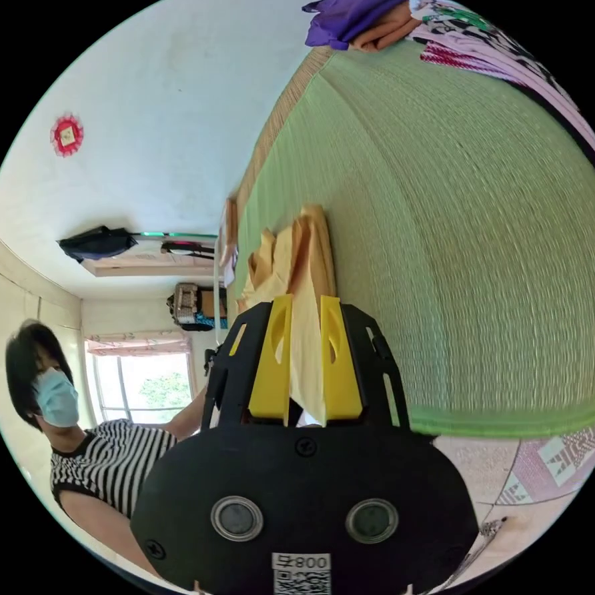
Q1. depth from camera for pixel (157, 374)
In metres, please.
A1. 2.451

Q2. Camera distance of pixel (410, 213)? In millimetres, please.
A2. 150

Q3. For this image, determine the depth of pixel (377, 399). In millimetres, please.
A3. 60

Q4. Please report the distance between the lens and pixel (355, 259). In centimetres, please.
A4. 22.1

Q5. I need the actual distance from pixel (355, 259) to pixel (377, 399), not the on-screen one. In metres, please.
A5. 0.186

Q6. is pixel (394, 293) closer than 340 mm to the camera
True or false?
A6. True

